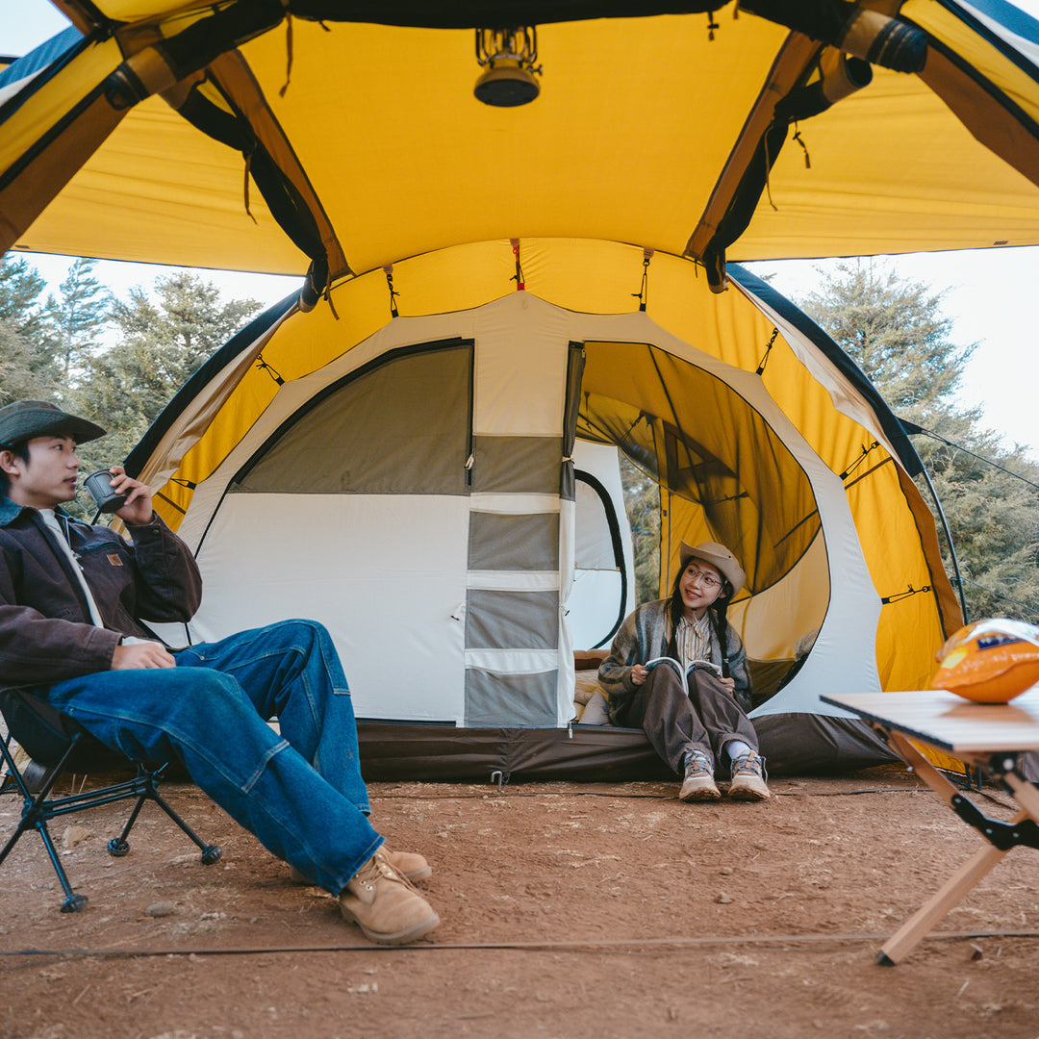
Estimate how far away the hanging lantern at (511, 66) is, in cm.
183.1
